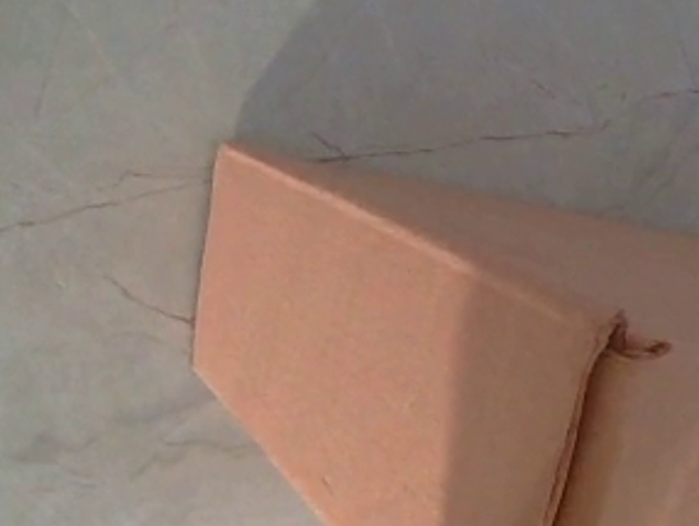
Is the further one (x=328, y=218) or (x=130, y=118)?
(x=130, y=118)

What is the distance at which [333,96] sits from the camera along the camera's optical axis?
0.173 m

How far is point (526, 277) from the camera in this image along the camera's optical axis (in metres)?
0.091

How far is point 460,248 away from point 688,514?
3.6cm

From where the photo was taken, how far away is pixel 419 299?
0.343ft

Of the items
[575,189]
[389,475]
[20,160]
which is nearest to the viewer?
[389,475]

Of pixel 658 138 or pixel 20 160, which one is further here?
pixel 658 138

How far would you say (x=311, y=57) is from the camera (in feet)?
0.558

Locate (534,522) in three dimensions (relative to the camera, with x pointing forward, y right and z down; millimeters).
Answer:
(84, 17, 23)

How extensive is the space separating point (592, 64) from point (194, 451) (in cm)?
10.9

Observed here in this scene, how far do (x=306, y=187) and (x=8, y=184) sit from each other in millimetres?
50

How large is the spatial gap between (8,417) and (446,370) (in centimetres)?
9.1

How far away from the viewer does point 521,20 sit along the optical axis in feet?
0.610

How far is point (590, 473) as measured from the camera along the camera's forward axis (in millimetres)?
81

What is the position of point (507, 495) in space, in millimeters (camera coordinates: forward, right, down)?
(88, 15, 22)

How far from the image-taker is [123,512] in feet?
0.570

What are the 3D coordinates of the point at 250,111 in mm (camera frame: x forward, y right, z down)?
(168, -16, -25)

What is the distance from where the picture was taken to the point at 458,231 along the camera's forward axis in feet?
0.379

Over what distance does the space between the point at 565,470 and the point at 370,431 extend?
1.37 inches

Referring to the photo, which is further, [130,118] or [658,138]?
[658,138]

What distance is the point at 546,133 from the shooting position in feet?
0.636

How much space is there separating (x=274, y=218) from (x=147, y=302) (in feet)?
0.121

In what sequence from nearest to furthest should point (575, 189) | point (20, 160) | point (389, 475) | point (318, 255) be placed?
point (389, 475), point (318, 255), point (20, 160), point (575, 189)
